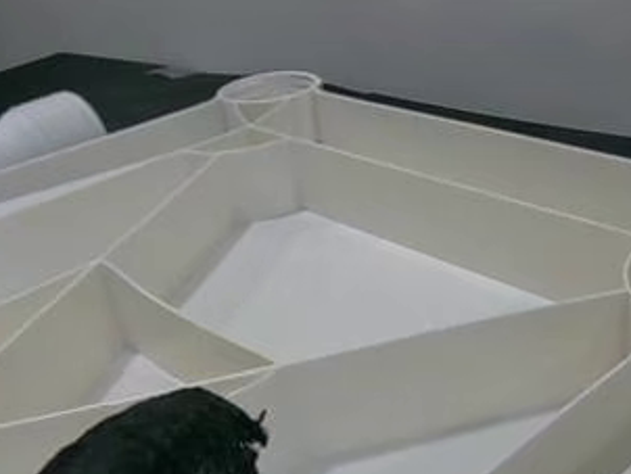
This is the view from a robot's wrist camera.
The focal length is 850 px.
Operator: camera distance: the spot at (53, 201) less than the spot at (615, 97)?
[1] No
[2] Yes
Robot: 2
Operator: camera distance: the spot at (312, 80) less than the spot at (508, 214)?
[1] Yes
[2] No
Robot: 2
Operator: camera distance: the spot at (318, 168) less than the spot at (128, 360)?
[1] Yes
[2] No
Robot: 2
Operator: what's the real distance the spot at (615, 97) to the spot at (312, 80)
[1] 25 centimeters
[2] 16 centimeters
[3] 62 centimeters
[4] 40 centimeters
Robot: 2
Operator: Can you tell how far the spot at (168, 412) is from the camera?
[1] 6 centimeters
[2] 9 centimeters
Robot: 2
